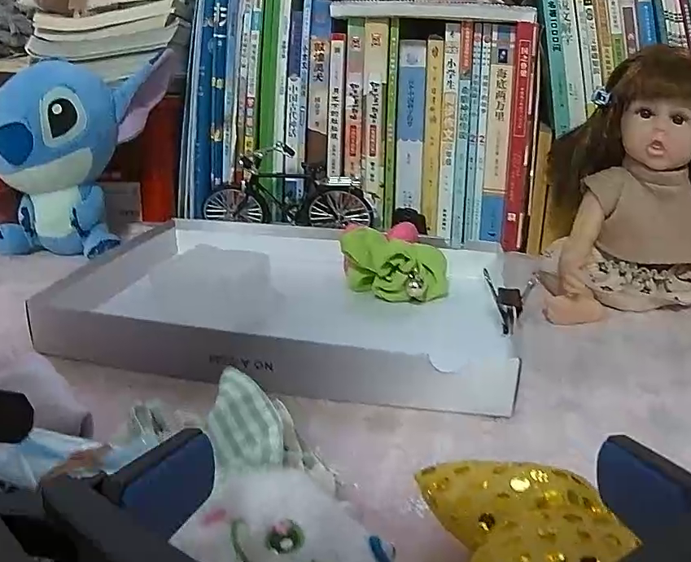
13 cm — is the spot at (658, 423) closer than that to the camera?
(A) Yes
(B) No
(B)
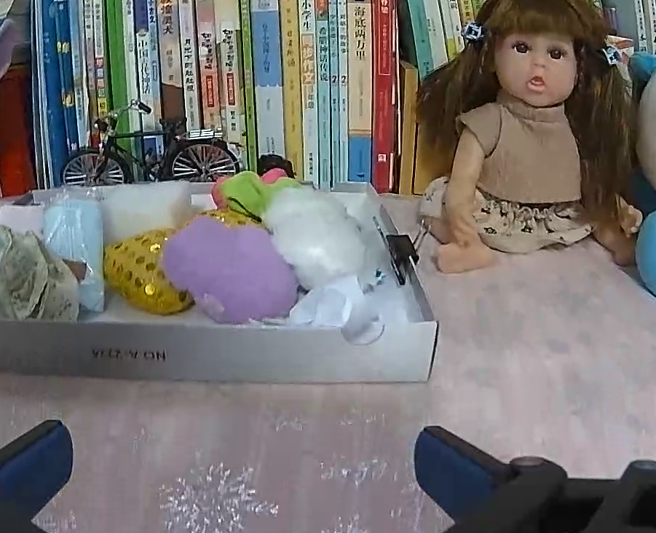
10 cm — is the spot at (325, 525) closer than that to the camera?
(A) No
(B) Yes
(A)
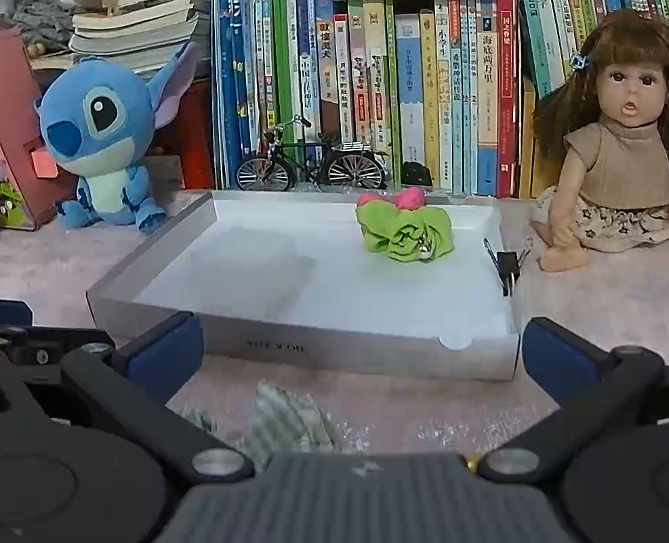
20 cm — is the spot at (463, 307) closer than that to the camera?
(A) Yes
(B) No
(B)
